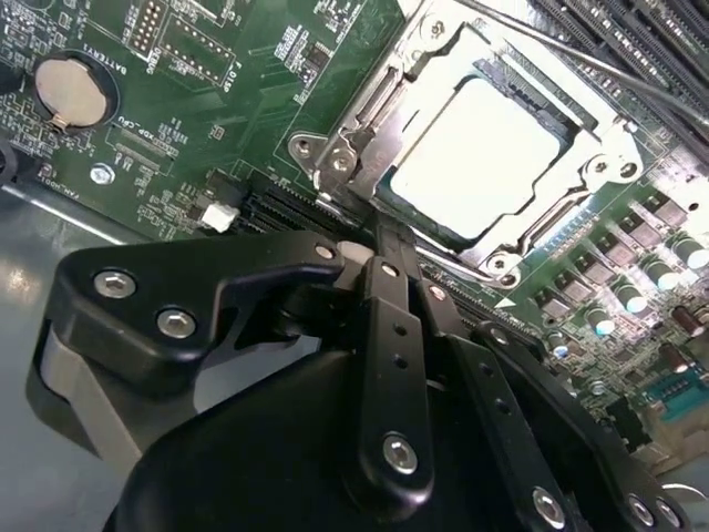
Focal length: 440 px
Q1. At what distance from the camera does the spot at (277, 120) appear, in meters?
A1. 0.141 meters

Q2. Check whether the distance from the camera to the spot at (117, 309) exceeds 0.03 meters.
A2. Yes

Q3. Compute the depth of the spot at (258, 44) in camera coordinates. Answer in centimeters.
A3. 12.9 centimeters

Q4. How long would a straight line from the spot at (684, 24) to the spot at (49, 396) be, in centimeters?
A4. 18.0 centimeters

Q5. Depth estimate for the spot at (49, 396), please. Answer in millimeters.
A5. 78 millimeters

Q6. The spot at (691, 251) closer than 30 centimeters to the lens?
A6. Yes

